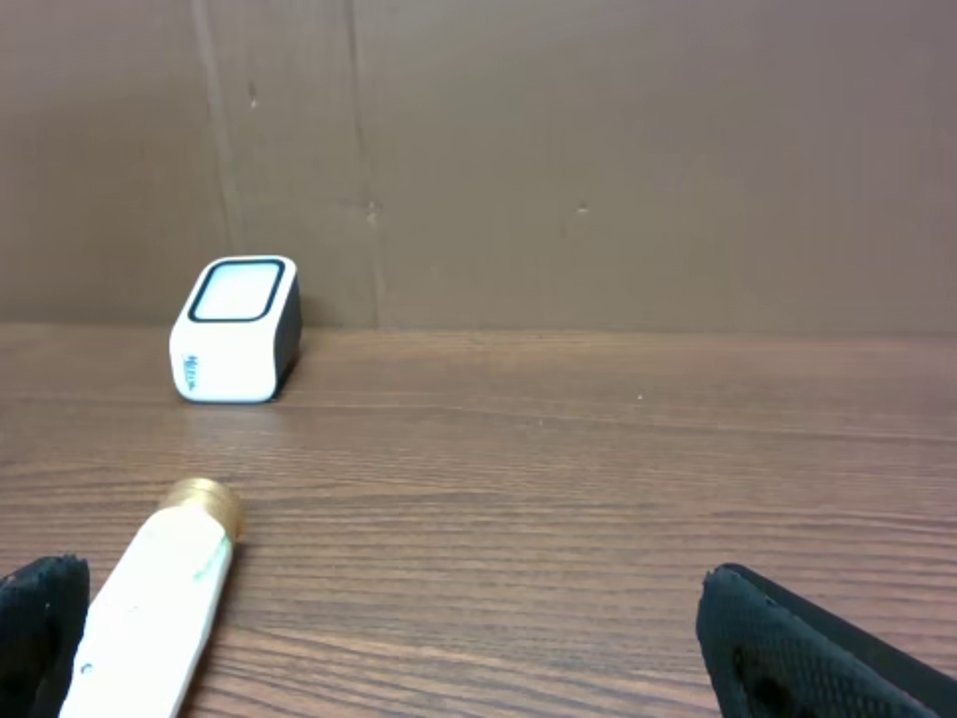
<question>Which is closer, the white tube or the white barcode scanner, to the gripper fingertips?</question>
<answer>The white tube</answer>
